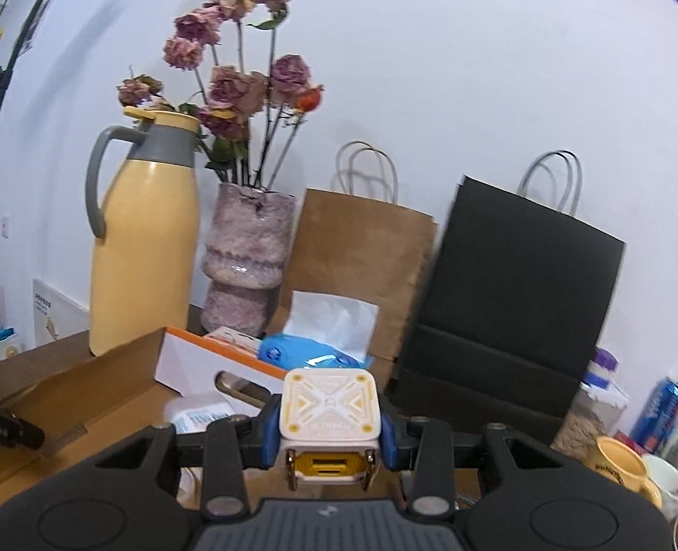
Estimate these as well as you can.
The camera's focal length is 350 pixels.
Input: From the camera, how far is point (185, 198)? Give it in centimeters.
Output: 38.4
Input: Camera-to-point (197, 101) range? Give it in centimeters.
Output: 63.4
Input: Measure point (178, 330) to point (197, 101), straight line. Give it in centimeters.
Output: 52.5
